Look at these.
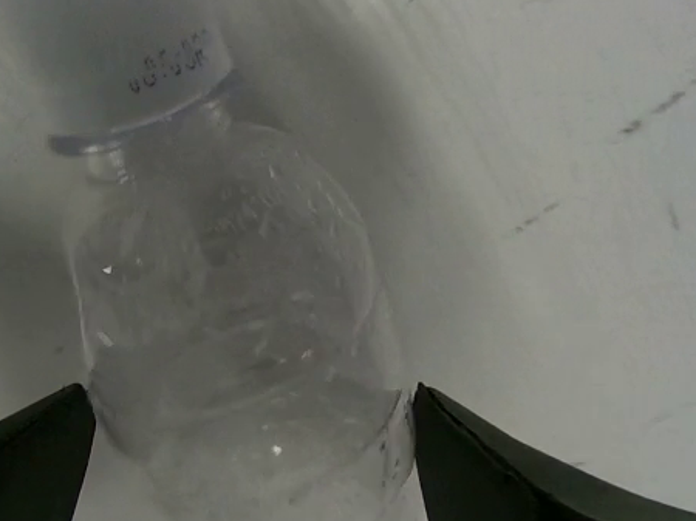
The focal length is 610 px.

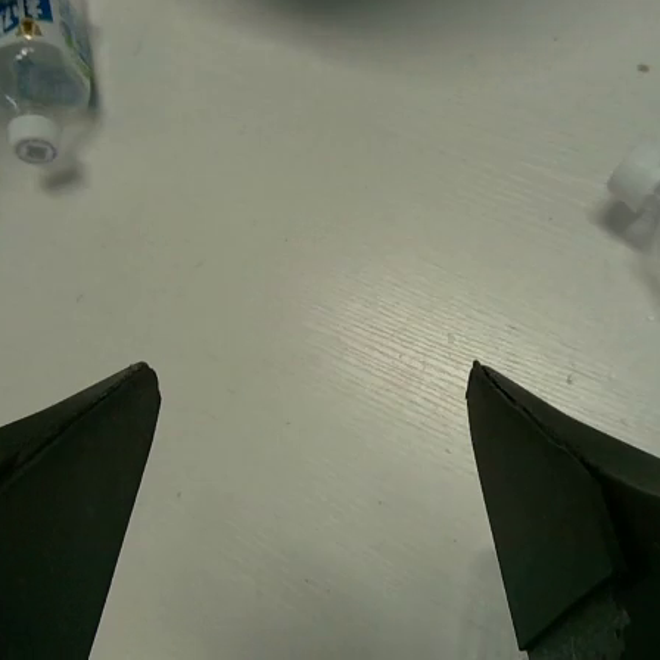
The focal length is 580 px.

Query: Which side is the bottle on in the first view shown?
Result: Left
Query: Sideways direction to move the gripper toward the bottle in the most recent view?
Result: Left
